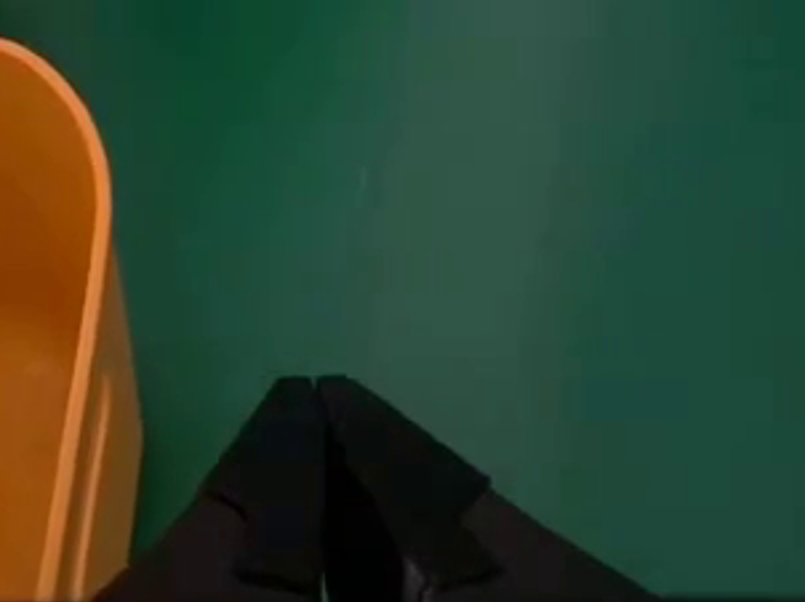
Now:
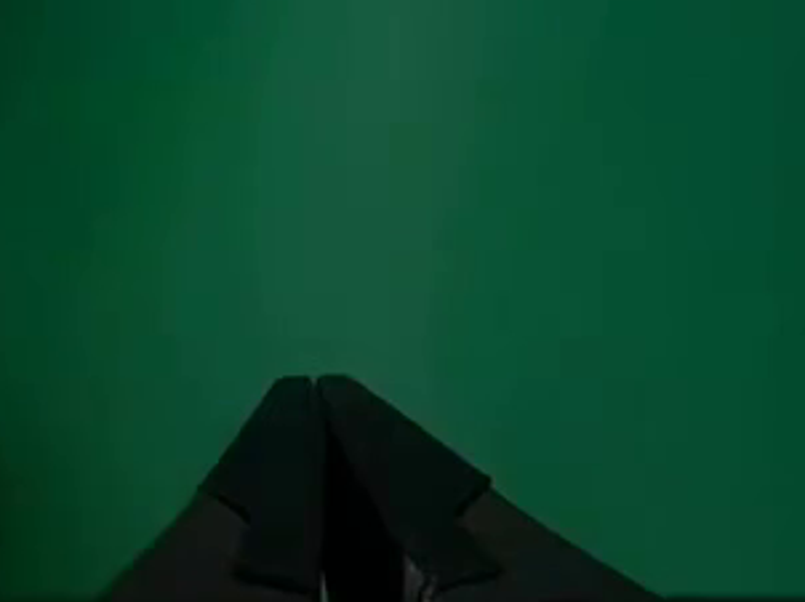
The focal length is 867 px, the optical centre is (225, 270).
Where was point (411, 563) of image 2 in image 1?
on the gripper
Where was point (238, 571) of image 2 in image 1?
on the gripper
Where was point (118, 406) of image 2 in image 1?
hidden
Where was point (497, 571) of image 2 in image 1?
on the gripper
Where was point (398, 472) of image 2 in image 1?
on the gripper
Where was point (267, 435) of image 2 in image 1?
on the gripper
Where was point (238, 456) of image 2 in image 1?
on the gripper
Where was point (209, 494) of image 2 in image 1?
on the gripper
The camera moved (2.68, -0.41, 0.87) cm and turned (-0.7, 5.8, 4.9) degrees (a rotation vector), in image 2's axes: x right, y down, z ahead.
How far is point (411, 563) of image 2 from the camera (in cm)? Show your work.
Match in image 1: it moves with the camera, so can't triangulate
Depth ≈ 6.3 cm
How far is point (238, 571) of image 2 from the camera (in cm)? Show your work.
Match in image 1: it moves with the camera, so can't triangulate
Depth ≈ 6.1 cm
